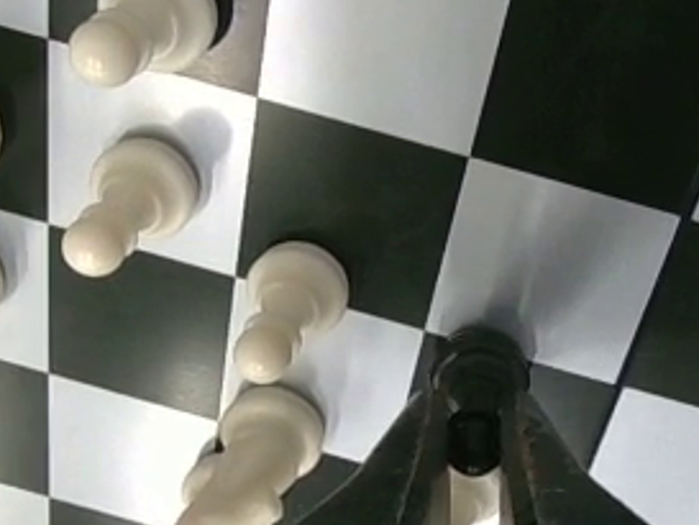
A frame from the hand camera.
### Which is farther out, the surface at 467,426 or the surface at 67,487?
The surface at 67,487.

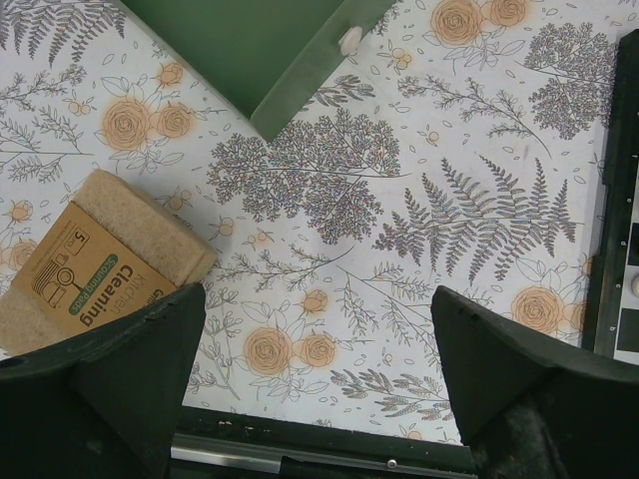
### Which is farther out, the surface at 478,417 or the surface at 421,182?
The surface at 421,182.

